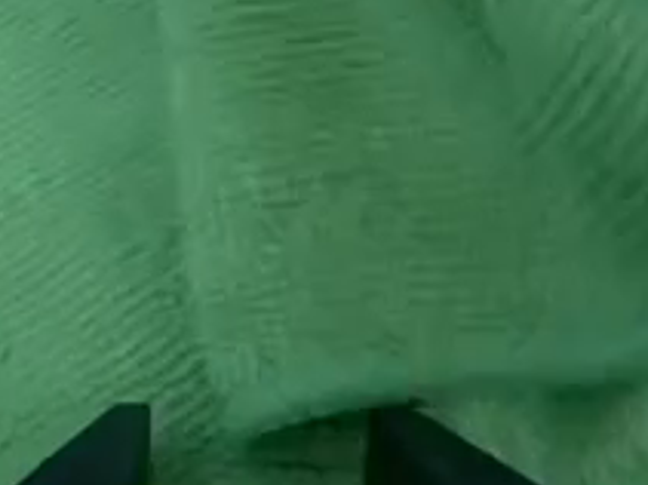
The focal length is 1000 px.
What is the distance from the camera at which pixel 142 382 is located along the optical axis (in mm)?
115

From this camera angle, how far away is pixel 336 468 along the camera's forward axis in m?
0.113

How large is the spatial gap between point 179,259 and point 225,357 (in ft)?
0.051

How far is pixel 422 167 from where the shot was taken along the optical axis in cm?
12.1

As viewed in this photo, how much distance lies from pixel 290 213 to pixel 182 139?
1.7 centimetres

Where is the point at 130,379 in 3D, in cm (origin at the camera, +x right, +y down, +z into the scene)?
(-2.3, 1.6, 11.5)

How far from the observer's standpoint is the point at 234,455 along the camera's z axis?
0.112 m

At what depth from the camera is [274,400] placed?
0.110 metres

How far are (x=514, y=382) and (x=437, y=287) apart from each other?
0.013 meters

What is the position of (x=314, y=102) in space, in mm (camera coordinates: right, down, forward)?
(-2, -17, 124)

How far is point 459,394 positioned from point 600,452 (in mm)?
17

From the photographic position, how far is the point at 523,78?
0.405 feet

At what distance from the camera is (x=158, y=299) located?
4.67 inches

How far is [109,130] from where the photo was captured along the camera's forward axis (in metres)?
0.128

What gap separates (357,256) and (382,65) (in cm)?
2.5

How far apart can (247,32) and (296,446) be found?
0.171ft

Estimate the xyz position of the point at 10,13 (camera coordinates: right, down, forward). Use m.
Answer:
(-0.044, -0.032, 0.135)

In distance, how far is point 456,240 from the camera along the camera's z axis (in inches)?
4.67

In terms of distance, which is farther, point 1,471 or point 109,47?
point 109,47
